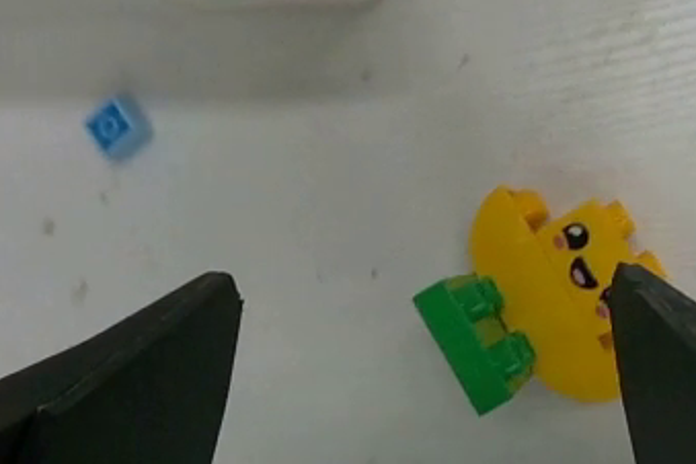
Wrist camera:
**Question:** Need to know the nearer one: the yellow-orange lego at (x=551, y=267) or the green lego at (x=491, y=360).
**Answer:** green lego

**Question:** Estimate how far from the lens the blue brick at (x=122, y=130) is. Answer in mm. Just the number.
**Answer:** 275

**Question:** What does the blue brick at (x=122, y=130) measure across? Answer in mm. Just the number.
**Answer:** 18

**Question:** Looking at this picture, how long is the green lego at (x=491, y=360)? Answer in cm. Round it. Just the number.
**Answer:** 3

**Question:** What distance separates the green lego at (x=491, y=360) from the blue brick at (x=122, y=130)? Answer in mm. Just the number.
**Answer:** 161

